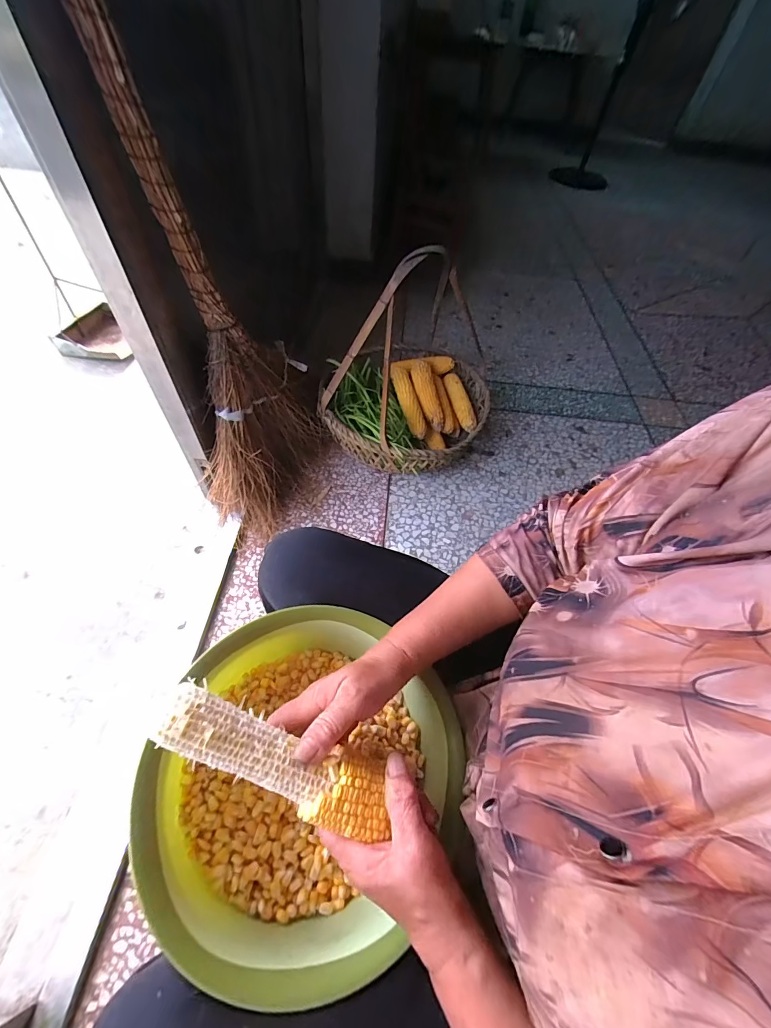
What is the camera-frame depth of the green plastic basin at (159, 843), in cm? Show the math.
Edges: (296, 607), (296, 1012)
True size parallel to the image plane ≈ 36.1 cm
Size in the image = 1012 - 607 = 405 px
Focal length ≈ 390 px
Distance from the camera = focal length · true size / size in the image = 390 · 36.1 / 405 = 34.8 cm
